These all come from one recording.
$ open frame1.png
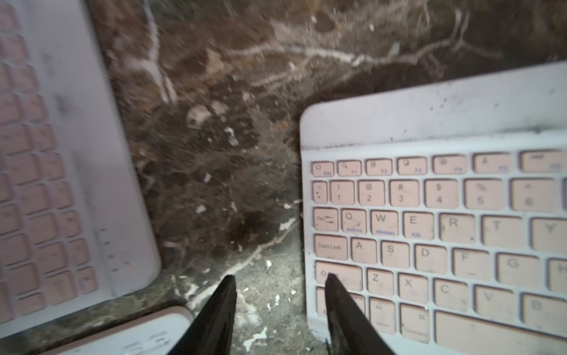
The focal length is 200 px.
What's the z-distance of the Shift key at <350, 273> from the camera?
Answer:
about 0.116 metres
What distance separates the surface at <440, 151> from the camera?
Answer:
about 0.098 metres
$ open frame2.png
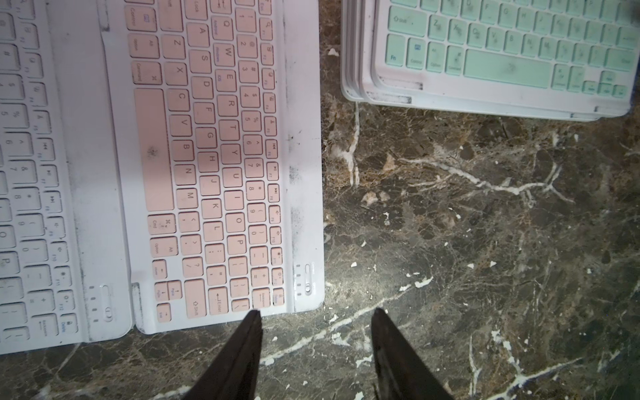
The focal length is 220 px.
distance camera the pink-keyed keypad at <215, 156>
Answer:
about 0.179 metres
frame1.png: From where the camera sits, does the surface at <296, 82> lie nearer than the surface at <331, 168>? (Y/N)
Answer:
N
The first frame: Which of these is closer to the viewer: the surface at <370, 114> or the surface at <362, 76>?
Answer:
the surface at <370, 114>
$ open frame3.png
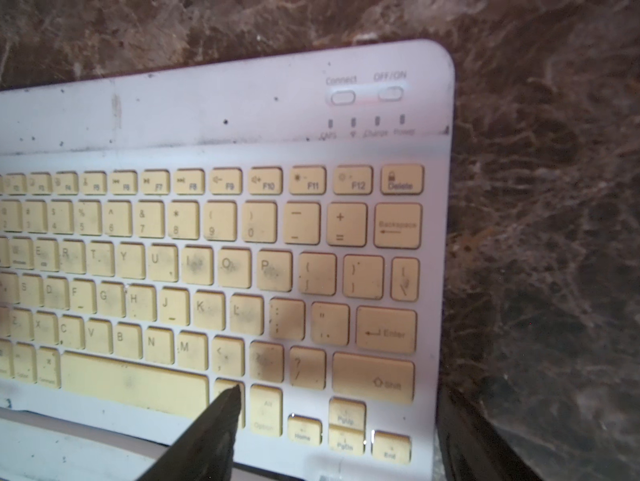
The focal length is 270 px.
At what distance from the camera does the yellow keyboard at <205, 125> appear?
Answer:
about 0.110 metres
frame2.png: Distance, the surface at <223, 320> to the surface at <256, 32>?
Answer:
about 0.221 metres
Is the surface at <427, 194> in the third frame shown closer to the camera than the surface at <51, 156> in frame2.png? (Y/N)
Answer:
Y
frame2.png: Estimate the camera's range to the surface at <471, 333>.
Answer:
about 0.250 metres
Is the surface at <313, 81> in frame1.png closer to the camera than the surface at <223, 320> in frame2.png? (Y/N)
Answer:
Y
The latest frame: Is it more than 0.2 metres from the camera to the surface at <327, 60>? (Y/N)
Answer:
N
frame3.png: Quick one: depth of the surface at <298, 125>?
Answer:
about 0.099 metres
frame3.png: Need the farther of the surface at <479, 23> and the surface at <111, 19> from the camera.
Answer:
the surface at <111, 19>
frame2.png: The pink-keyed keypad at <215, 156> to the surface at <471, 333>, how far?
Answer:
about 0.315 metres
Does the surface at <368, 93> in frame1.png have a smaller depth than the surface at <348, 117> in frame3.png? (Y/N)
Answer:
N
